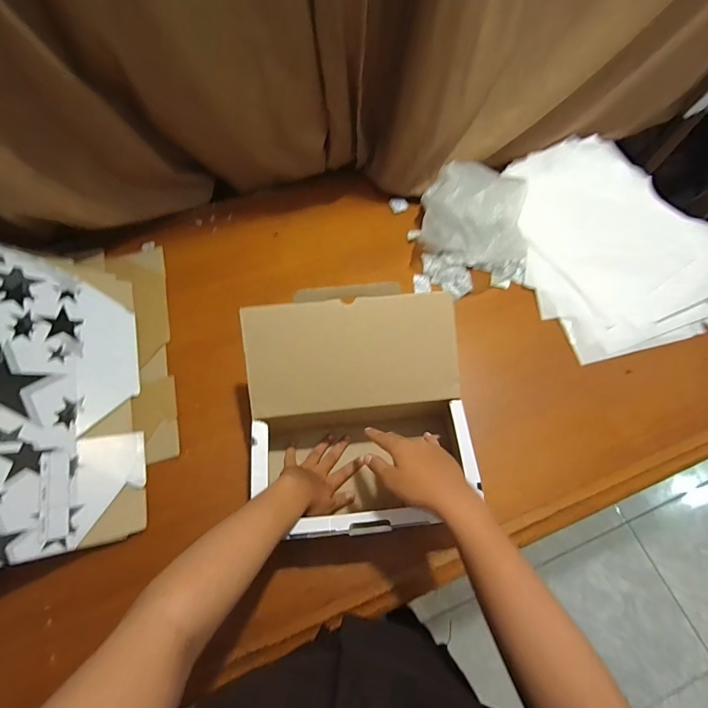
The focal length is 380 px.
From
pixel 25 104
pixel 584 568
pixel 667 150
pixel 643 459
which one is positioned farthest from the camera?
pixel 584 568

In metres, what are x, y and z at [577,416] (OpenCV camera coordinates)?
(0.355, 0.100, 0.603)

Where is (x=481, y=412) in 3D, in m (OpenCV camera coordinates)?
(0.206, 0.094, 0.610)

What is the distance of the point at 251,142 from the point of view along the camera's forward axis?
64.1 centimetres

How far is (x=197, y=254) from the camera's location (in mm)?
734

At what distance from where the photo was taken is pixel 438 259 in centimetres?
71.7

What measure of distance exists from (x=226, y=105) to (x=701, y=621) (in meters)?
1.788

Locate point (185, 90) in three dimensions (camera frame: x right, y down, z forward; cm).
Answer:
(-24.4, -38.2, 54.9)

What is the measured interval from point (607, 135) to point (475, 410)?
2.377 feet

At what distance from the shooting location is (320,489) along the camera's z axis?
501 millimetres

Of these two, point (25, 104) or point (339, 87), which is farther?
point (339, 87)

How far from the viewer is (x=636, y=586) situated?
3.852ft

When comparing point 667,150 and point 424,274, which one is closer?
point 424,274

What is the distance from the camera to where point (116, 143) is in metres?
0.604

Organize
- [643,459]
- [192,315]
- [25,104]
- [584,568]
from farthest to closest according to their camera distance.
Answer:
[584,568] → [192,315] → [643,459] → [25,104]

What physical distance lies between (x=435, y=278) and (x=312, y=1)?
0.435 metres

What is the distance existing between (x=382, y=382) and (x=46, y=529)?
46.8 centimetres

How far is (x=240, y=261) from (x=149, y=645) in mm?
615

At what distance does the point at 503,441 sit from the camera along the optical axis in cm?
59.2

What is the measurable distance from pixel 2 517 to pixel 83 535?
0.296 feet

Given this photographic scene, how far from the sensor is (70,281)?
634 millimetres

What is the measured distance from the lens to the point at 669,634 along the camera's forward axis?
1113 millimetres
